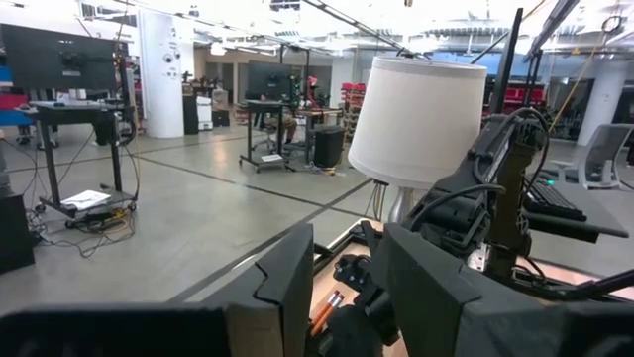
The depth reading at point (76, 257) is 2.27 m.
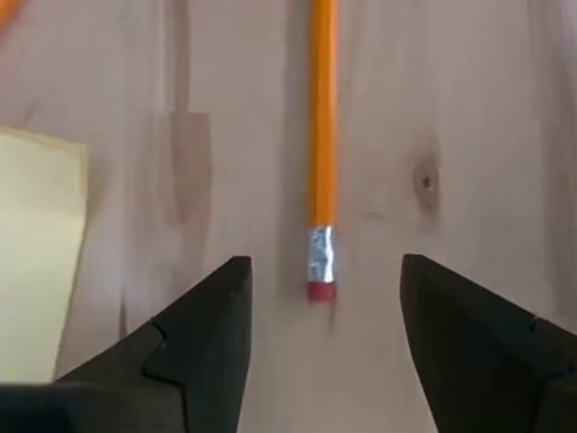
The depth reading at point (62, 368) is 0.13 m.
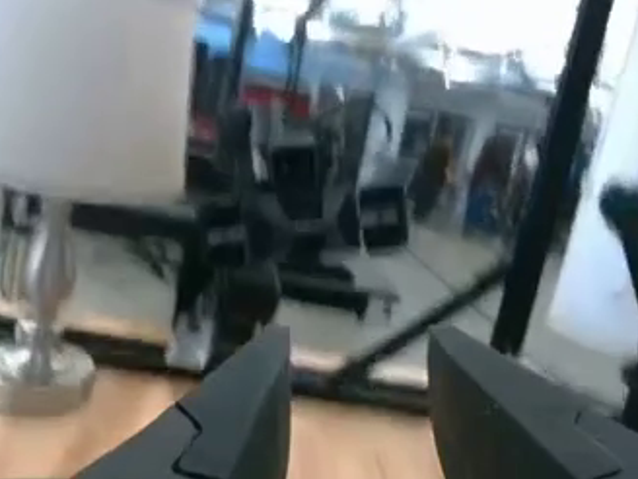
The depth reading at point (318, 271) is 1.24 m.
